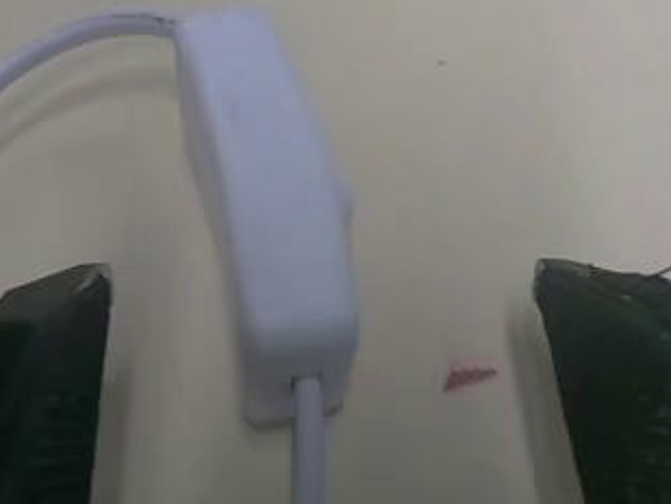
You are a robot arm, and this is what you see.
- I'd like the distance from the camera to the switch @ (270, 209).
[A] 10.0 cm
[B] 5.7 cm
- A
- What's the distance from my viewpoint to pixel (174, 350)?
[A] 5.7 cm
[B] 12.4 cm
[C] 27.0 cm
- B
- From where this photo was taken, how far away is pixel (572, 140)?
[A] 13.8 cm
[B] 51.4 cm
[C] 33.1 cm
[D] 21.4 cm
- A
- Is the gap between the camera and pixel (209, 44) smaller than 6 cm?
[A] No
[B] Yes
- A
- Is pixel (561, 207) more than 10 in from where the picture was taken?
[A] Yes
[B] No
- B
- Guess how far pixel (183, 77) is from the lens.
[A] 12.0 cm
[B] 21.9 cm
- A
